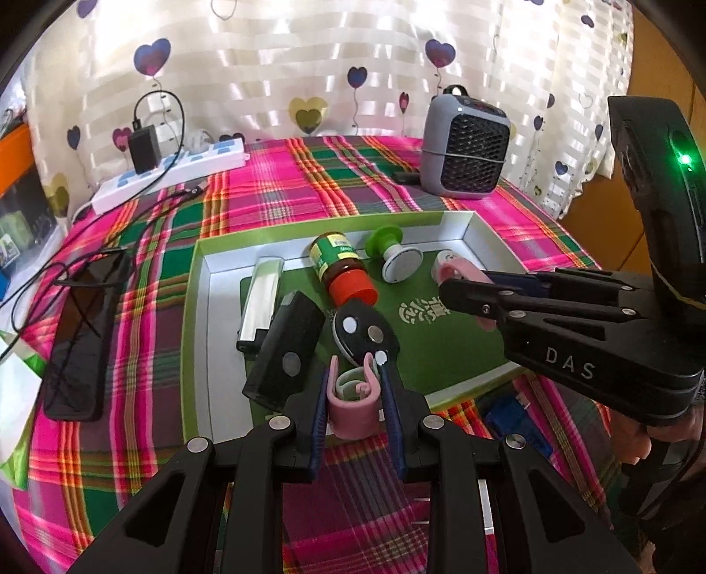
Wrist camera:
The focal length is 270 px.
The horizontal direction the shallow green-floored white-walled tray at x=449, y=359 must move in the image to reach the bottle is left.
For the shallow green-floored white-walled tray at x=449, y=359 versus the bottle in the camera frame, the vertical direction is down.
